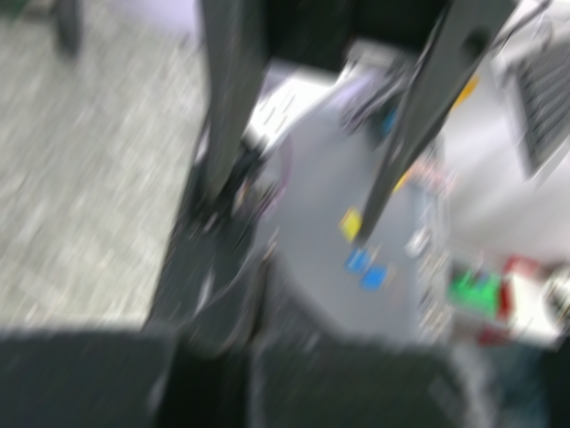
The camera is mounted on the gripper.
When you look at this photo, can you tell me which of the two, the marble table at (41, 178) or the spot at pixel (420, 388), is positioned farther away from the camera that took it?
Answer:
The marble table at (41, 178).
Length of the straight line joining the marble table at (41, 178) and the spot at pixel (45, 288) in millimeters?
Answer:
149 mm.
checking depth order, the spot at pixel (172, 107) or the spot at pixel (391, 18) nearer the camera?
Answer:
The spot at pixel (391, 18).
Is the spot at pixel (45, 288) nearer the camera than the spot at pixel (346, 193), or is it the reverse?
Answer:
The spot at pixel (45, 288).
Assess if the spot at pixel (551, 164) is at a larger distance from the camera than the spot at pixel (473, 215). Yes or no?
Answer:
No.
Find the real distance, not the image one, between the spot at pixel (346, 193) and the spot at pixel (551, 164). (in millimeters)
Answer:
345 mm.
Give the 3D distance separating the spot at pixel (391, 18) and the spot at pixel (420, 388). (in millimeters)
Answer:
171 mm.
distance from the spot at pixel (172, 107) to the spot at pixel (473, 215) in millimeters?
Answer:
1344 mm.
